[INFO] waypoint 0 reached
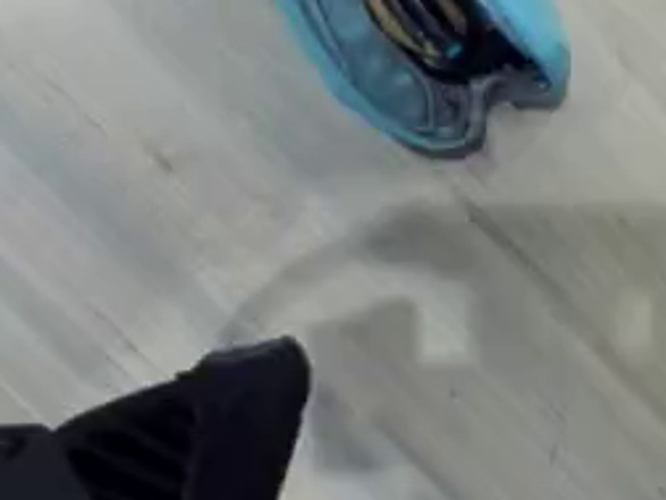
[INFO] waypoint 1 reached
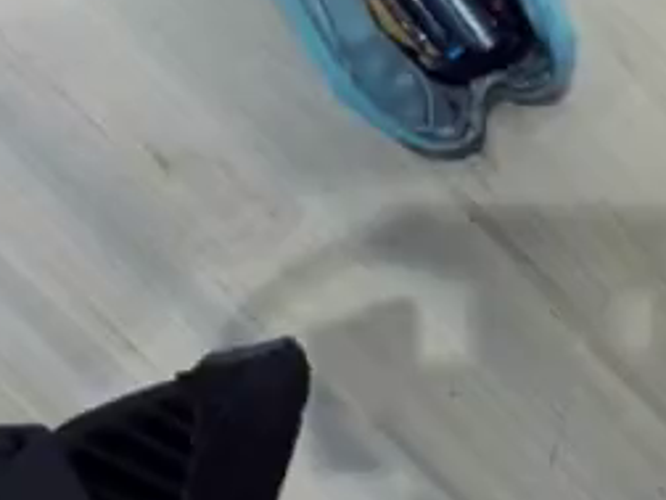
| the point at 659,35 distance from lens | 38.9 cm |
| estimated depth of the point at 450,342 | 40.6 cm |
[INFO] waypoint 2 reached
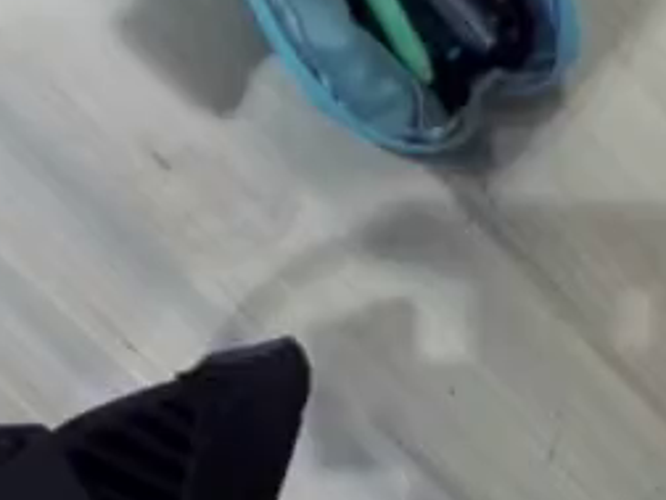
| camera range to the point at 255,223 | 40.8 cm |
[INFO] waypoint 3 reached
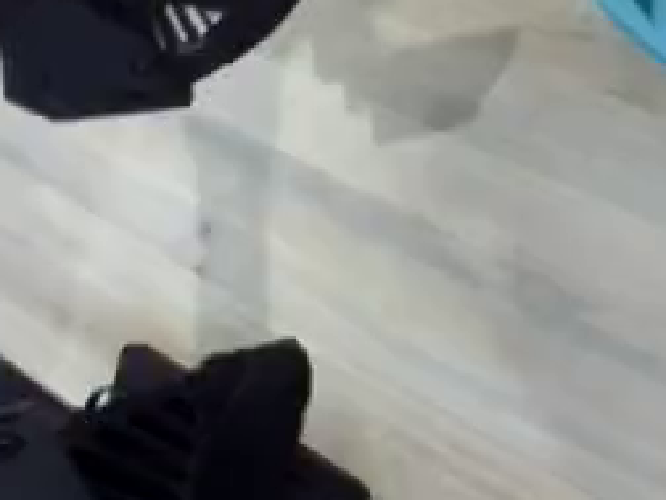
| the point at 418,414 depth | 50.9 cm |
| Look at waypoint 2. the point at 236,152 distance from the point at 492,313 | 12.4 cm |
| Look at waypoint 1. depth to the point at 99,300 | 41.6 cm |
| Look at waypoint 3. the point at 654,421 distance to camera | 42.4 cm |
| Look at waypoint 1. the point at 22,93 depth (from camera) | 41.1 cm |
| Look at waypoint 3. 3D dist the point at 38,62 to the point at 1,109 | 39.1 cm |
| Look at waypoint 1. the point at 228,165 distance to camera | 40.8 cm |
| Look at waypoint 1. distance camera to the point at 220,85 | 40.5 cm |
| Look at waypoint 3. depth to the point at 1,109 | 72.3 cm |
